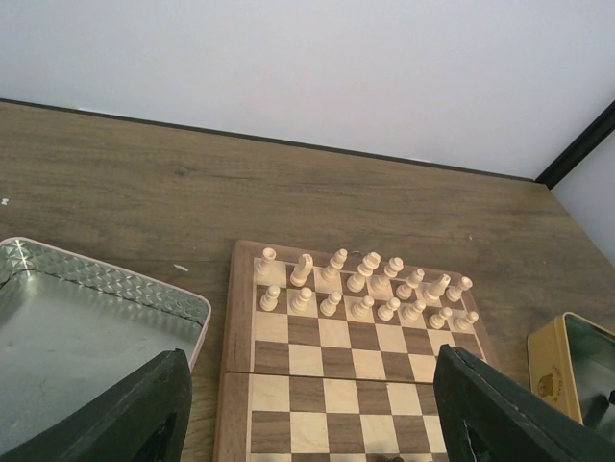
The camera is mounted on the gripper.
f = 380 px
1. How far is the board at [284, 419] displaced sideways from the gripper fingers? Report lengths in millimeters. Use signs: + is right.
-21
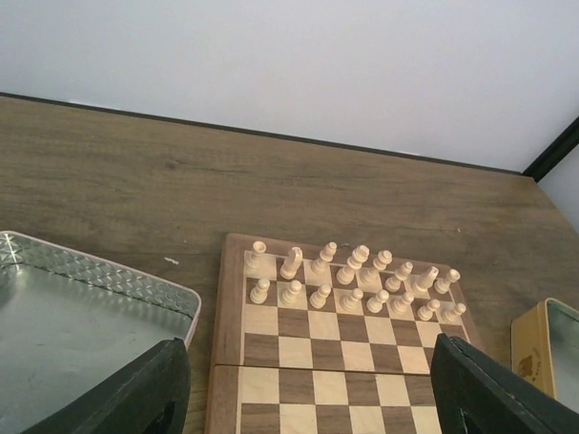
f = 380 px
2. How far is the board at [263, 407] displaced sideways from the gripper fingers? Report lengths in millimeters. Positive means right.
-37
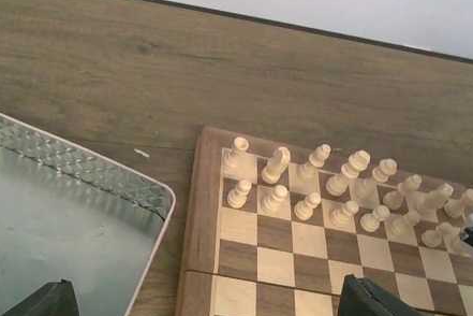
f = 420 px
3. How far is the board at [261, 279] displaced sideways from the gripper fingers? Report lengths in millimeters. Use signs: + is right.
40
